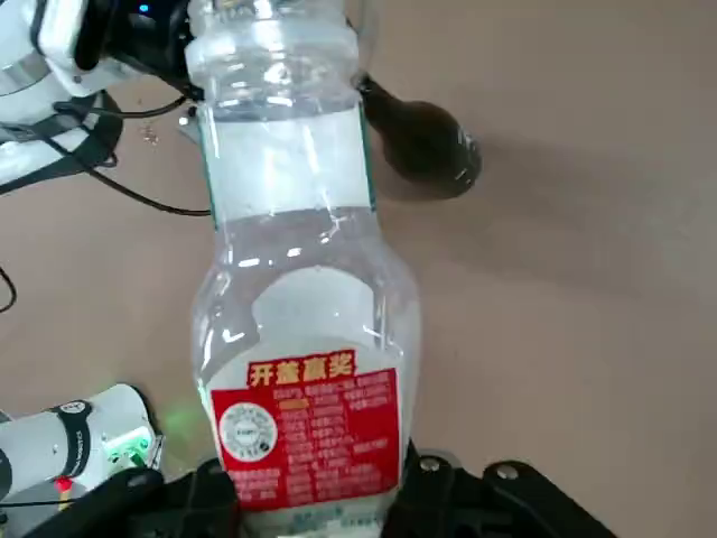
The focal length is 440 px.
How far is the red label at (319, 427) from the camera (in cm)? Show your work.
Actual size ≈ 3.9 cm
Endpoints: (219, 442), (398, 417)
Size in the image = sqrt((398 - 219)^2 + (442 - 417)^2) = 181 px
Distance from the camera = focal length * actual size / size in the image = 440 * 3.9 / 181 = 9.5 cm
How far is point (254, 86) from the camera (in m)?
0.097
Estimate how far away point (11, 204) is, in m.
1.045
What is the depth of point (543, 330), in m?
0.532
